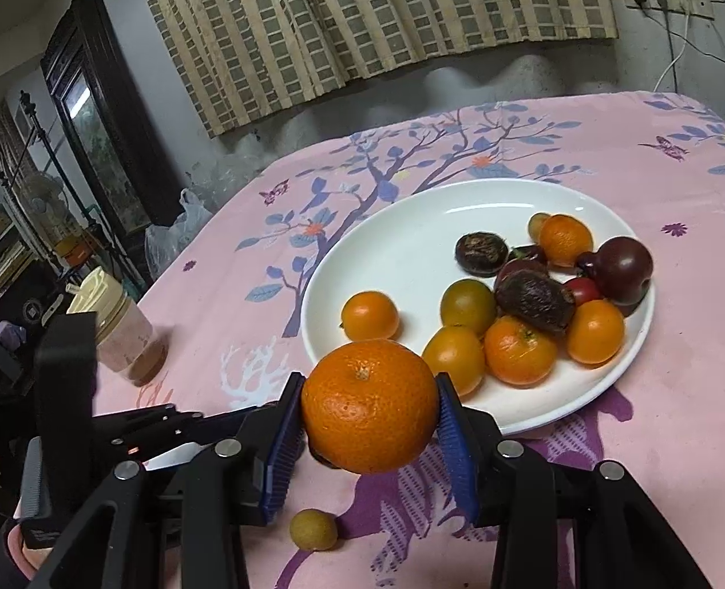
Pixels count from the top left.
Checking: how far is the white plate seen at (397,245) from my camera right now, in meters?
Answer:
about 0.325 meters
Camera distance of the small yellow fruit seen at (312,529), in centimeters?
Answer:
about 15.1 centimeters
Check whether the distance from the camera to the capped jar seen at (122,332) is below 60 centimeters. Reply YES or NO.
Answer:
YES
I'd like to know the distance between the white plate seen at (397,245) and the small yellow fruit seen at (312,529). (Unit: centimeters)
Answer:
about 24.8 centimeters
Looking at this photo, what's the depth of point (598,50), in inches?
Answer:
about 25.5 inches
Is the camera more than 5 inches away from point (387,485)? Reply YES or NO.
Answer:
YES
